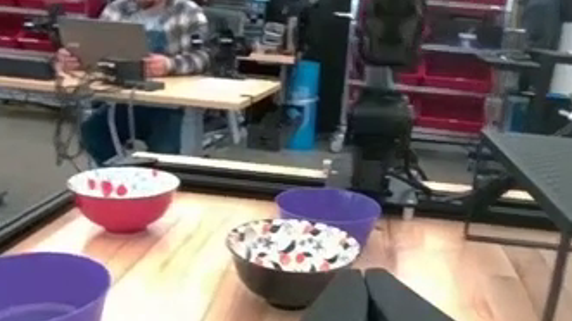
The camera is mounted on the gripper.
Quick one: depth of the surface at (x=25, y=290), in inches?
The camera is 18.0 inches from the surface at (x=25, y=290).

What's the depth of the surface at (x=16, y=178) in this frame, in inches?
Somewhere near 127.5 inches.

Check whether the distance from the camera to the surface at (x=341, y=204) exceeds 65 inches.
no

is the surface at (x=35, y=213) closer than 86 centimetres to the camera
yes

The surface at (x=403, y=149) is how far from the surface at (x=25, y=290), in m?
roughly 0.482 metres

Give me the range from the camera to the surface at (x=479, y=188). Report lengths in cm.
Its depth is about 73.7 centimetres.

